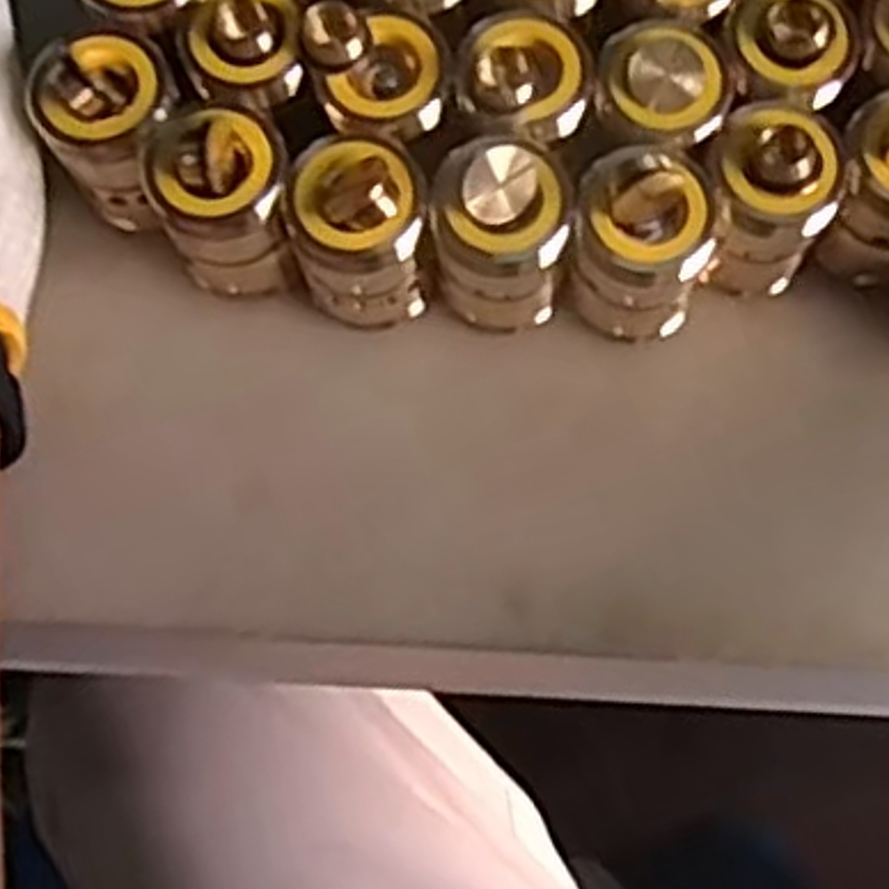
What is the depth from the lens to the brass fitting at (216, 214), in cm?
39.8
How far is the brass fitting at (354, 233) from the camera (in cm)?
40.0
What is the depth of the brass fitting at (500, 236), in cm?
40.2
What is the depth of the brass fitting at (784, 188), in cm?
41.1
